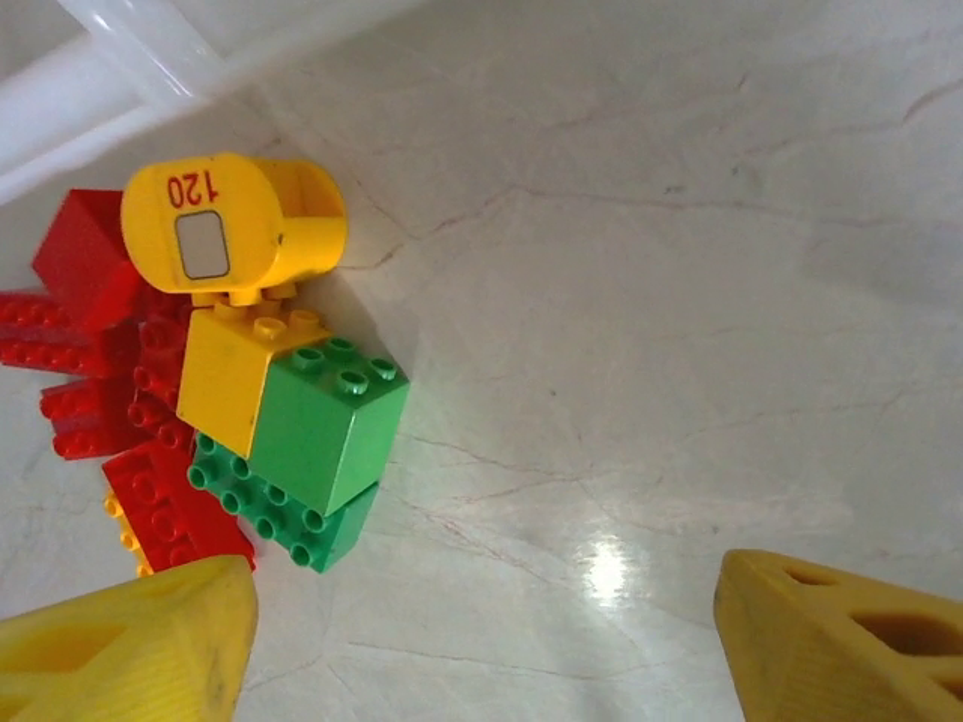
Aligning the TCP with the small green brick at (316, 540) requires a shift to the left.
In the end effector's own frame, reaching the yellow cube brick at (235, 342) takes a move of 7.3 cm to the left, 0.0 cm up and 9.2 cm forward.
Counting only the direction the gripper points, the small green brick at (316, 540) is ahead of the jaw tips by 8.3 cm.
